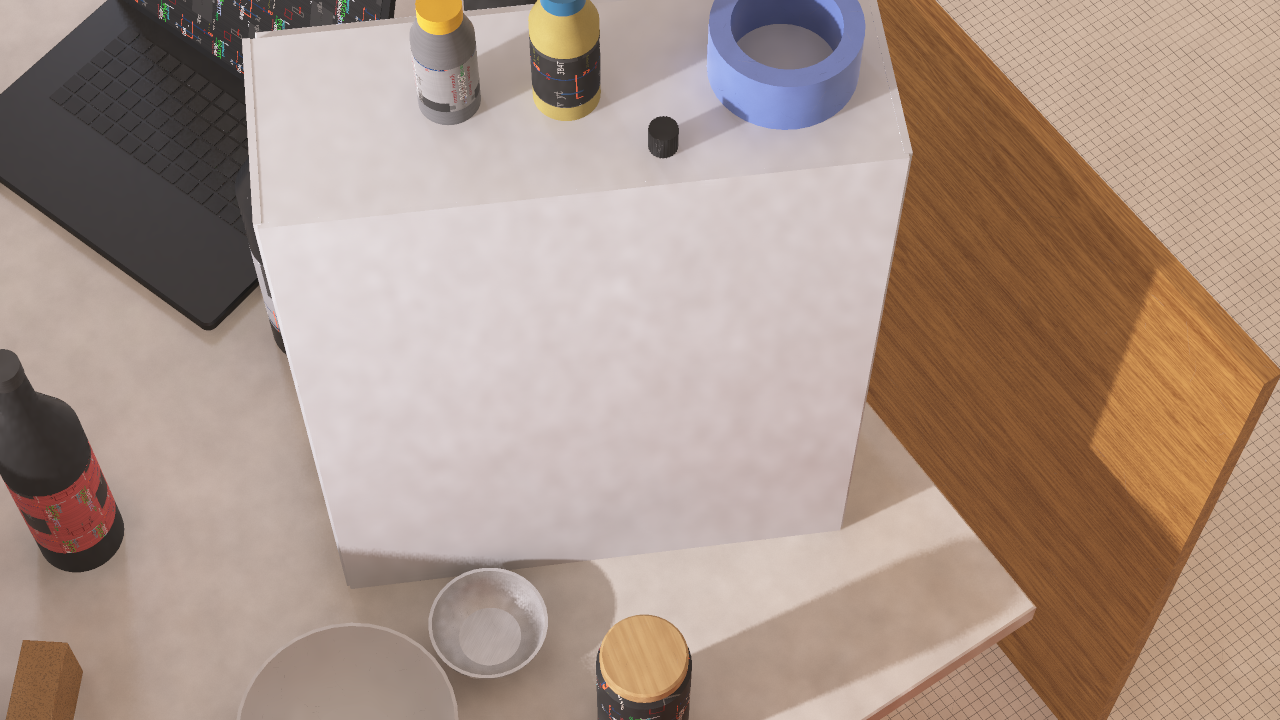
Measured from the camera, the cap at column 663, row 137 is 151 centimetres away.
The distance of the jar at column 643, row 671 from the cap at column 663, row 137 is about 49 centimetres.
From where the picture was taken, the spot at column 1119, row 151 is about 298 centimetres away.
From the camera's viewpoint, the farther of the bowl at column 488, row 623 and the spot at column 896, row 425 is the spot at column 896, row 425.
